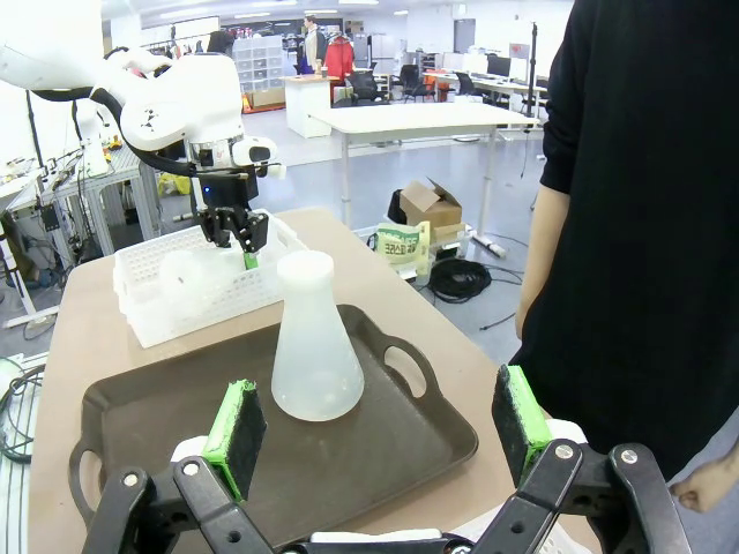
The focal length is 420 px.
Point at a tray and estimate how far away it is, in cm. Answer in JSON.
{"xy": [321, 473], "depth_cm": 37.4}
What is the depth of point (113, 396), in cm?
43.8
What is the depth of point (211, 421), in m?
0.43
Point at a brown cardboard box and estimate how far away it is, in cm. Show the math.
Location: (434, 207)
Opposite edges: (406, 216), (452, 195)
Span in pixels = sqrt((452 - 406)**2 + (216 - 195)**2) = 51 px
True span ~ 26.8 cm
Distance from the camera = focal length * true span / span in pixels = 420 * 26.8 / 51 = 220.7 cm
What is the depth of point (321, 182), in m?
3.79
